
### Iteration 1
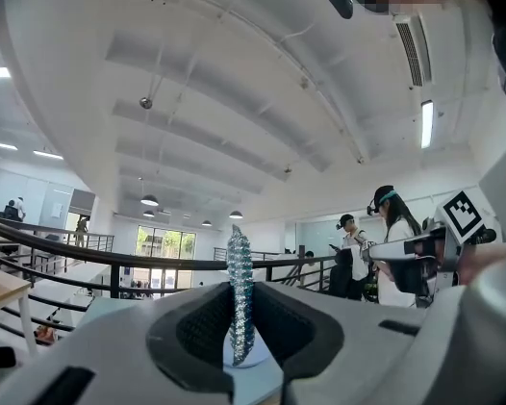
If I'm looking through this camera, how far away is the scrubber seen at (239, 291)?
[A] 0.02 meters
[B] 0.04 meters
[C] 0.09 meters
C

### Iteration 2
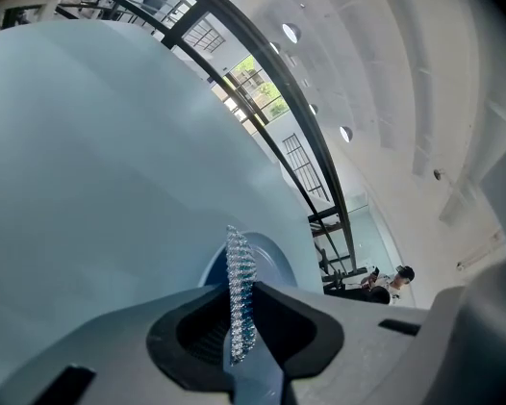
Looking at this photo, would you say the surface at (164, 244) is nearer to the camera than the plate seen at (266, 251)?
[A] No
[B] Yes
B
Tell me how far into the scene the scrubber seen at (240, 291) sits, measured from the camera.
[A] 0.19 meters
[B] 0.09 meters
B
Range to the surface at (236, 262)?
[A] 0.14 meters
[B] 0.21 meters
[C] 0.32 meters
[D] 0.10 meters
D
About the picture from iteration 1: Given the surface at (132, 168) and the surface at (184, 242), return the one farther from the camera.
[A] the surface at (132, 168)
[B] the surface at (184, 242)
B

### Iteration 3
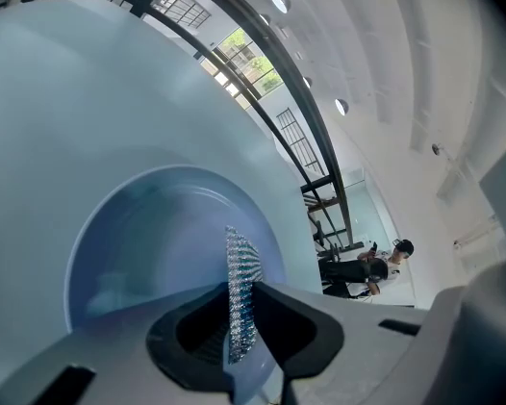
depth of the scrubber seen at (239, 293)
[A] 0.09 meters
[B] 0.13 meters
A
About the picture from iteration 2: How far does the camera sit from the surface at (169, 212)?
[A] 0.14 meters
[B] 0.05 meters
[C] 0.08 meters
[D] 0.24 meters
A
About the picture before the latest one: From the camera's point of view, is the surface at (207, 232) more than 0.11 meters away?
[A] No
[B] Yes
B
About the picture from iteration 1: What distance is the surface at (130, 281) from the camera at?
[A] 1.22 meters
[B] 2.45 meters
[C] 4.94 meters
C
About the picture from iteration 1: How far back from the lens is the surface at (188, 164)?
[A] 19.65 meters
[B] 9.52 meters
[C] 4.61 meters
C
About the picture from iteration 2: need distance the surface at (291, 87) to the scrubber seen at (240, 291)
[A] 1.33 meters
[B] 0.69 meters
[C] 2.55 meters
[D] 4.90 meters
B
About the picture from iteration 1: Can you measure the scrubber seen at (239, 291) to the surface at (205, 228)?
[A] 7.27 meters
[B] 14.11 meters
A
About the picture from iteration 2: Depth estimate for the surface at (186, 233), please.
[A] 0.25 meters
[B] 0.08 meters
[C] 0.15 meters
C
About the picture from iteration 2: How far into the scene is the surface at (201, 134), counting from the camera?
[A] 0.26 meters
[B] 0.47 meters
A
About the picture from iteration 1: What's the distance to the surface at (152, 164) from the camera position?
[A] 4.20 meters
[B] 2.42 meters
A
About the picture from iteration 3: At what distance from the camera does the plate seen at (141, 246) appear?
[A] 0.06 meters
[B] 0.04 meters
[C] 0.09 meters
C
